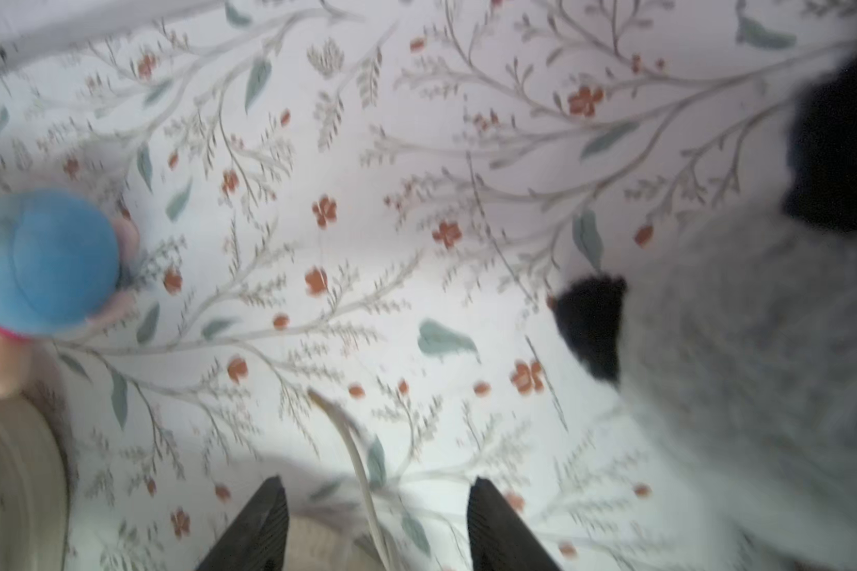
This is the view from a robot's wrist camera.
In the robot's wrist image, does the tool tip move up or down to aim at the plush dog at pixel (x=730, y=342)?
It's up.

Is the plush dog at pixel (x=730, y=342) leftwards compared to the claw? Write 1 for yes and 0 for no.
0

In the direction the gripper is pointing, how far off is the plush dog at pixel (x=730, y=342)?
Around 19mm forward.

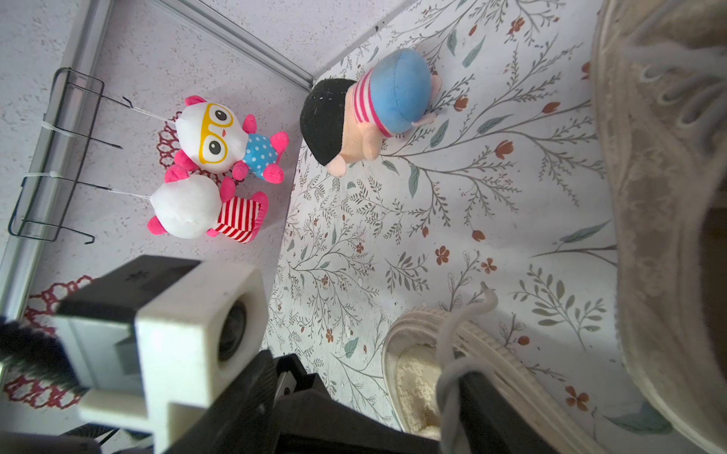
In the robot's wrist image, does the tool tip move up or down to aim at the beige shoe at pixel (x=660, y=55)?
It's up.

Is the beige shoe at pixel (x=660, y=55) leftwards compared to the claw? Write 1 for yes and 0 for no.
0

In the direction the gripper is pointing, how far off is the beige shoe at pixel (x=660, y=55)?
Around 85mm forward.

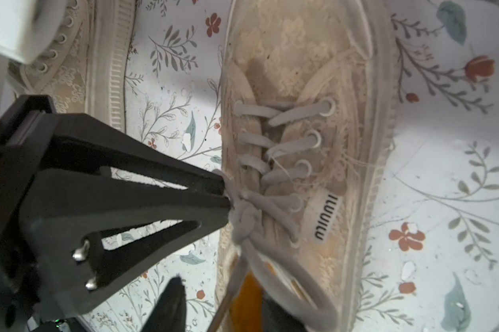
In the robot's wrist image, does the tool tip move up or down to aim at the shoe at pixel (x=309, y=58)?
It's up.

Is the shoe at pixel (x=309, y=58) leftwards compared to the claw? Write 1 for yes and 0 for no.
0

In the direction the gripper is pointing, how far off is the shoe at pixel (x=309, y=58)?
Around 80mm forward.

